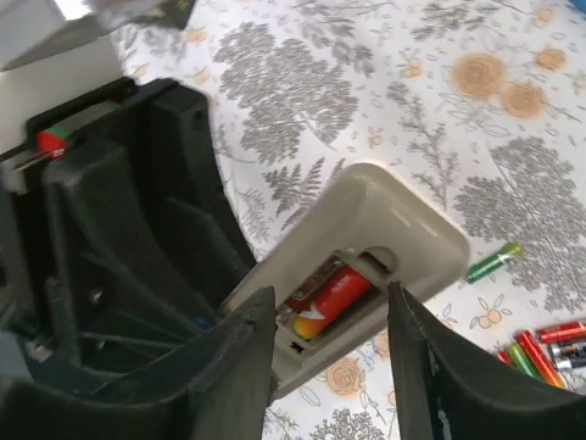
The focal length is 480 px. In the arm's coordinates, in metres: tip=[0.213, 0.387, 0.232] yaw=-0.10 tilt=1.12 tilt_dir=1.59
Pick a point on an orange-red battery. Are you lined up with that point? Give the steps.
Orange-red battery: at (349, 285)
Where the gripper would land if lowered vertically: (338, 301)
Error right in the picture ≈ 0.005 m
Error up in the picture ≈ 0.004 m
Picture right, in the arm's axes = (cos(yaw), sin(yaw)) = (cos(-0.10), sin(-0.10)) = (0.995, -0.100)
Picture up, in the arm's axes = (-sin(yaw), cos(yaw)) = (0.100, 0.995)
Move = error right × picture right + error up × picture up = 0.005 × (0.995, -0.100) + 0.004 × (0.100, 0.995) = (0.005, 0.003) m
Target = tip + move = (0.213, 0.387) + (0.005, 0.003) = (0.218, 0.390) m
Distance to move = √(0.005² + 0.003²) = 0.006 m
Lined up (within 0.02 m)? 0.006 < 0.02, so yes
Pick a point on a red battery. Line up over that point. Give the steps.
Red battery: at (575, 329)
Where the gripper would land if lowered vertically: (338, 301)
Error right in the picture ≈ 0.114 m
Error up in the picture ≈ -0.002 m
Picture right, in the arm's axes = (cos(yaw), sin(yaw)) = (cos(-0.10), sin(-0.10)) = (0.995, -0.100)
Picture up, in the arm's axes = (-sin(yaw), cos(yaw)) = (0.100, 0.995)
Move = error right × picture right + error up × picture up = 0.114 × (0.995, -0.100) + (-0.002) × (0.100, 0.995) = (0.113, -0.013) m
Target = tip + move = (0.213, 0.387) + (0.113, -0.013) = (0.326, 0.374) m
Distance to move = √(0.113² + (-0.013)²) = 0.114 m
Lined up already (within 0.02 m)? 0.114 ≥ 0.02, so no
